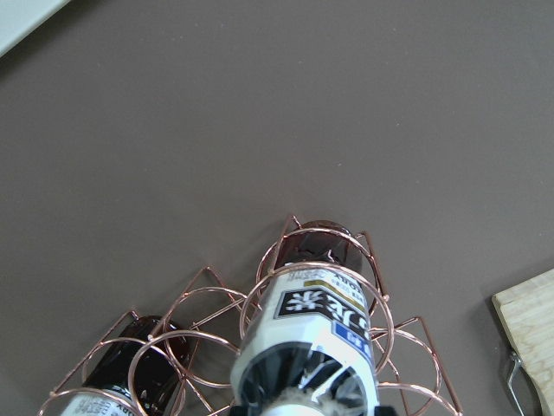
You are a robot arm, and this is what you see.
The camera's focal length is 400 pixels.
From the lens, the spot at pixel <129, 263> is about 35 centimeters away.
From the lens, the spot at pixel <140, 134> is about 31 centimeters away.
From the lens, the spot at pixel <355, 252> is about 27 centimeters away.
